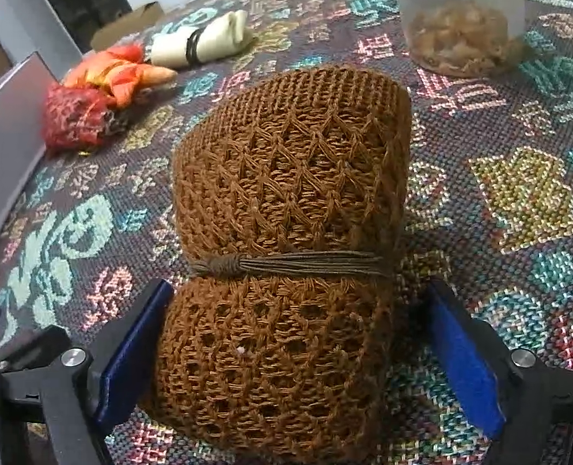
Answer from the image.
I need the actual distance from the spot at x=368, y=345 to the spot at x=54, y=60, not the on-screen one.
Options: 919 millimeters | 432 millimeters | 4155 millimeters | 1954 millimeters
4155 millimeters
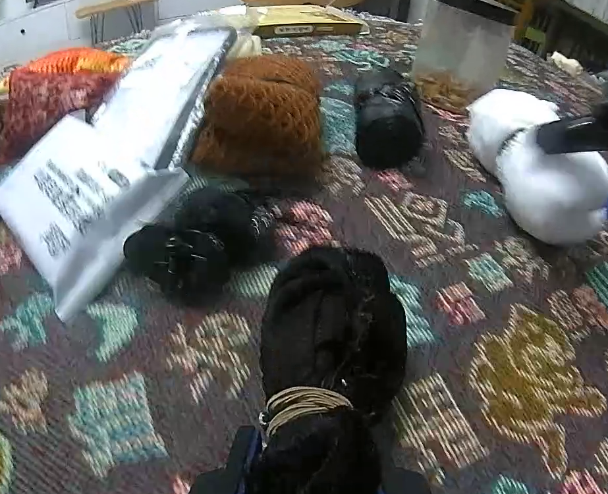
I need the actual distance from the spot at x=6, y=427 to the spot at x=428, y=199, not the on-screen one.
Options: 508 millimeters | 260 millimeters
260 millimeters
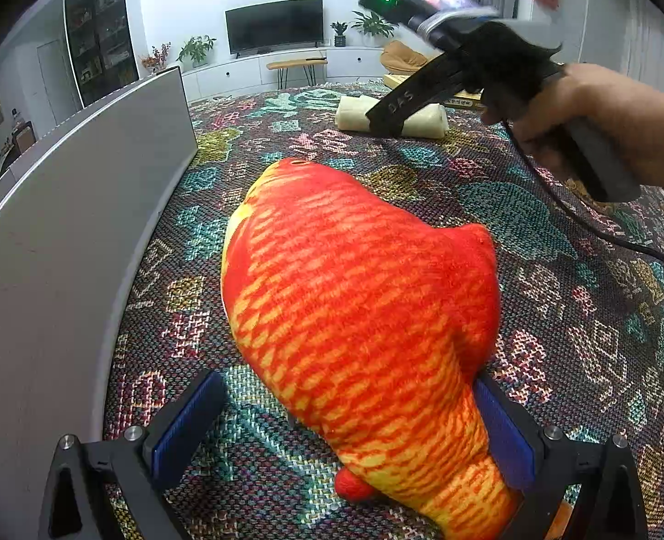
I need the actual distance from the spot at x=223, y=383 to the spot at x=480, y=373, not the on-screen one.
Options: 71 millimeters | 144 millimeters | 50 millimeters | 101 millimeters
101 millimeters
